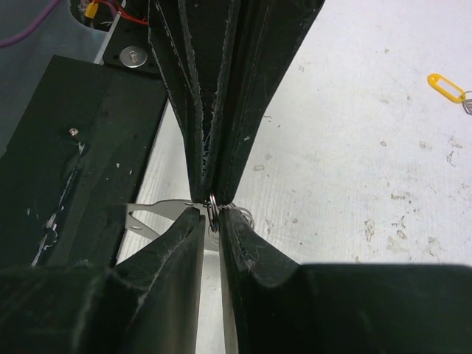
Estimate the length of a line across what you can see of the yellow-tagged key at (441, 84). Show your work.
True span ≈ 5.0 cm
Edges: (428, 75), (463, 100)
Span in the image = √((463 - 428)² + (100 - 75)²) = 43 px
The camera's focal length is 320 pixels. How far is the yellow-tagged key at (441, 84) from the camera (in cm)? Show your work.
Depth = focal length · true span / span in the image = 320 · 5.0 / 43 = 37.2 cm
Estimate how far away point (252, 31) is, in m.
0.092
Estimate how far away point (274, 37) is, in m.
0.093
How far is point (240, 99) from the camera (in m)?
0.102
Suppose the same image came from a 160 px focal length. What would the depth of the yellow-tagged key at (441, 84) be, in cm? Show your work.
Depth = focal length · true span / span in the image = 160 · 5.0 / 43 = 18.6 cm
